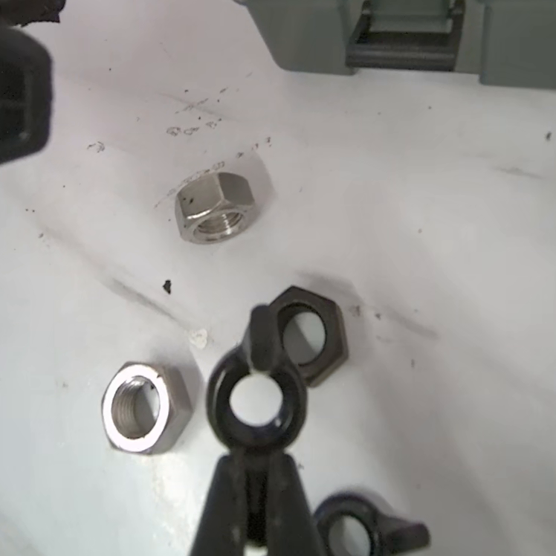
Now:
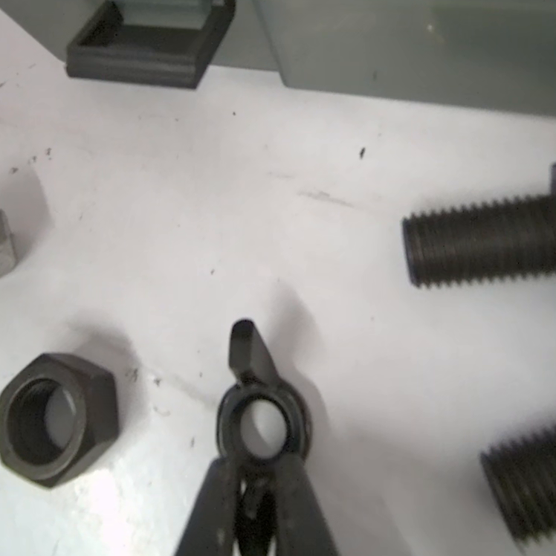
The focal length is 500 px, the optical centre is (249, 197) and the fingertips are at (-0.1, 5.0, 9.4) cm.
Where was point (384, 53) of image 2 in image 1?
out of view
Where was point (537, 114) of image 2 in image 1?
out of view
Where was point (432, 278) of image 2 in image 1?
out of view
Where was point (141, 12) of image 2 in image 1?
[390, 21]
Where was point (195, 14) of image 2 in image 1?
[437, 21]
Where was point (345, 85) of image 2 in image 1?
[536, 81]
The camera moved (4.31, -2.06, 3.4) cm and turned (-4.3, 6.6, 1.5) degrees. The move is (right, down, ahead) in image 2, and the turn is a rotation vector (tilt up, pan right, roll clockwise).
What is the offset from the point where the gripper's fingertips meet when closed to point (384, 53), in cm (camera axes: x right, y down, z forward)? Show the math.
In image 1: out of view, so can't triangulate
Depth by eye ≈ 10.0 cm
Right of the camera ≈ 2.7 cm
Down from the camera ≈ -2.7 cm
Offset = (right, down, depth) − fingertips = (2.7, -2.7, 10.0) − (-0.1, 5.0, 9.4) = (2.8, -7.7, 0.6) cm
Between the fingers? no
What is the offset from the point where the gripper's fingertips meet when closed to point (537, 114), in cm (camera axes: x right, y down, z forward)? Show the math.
In image 1: out of view, so can't triangulate
Depth by eye ≈ 11.3 cm
Right of the camera = (x − centre x) × depth ÷ focal length = (537 − 249) × 11.3 ÷ 500 = 6.5 cm
Down from the camera = (y − centre y) × depth ÷ focal length = (114 − 197) × 11.3 ÷ 500 = -1.9 cm
Offset = (right, down, depth) − fingertips = (6.5, -1.9, 11.3) − (-0.1, 5.0, 9.4) = (6.6, -6.9, 1.9) cm
Between the fingers? no
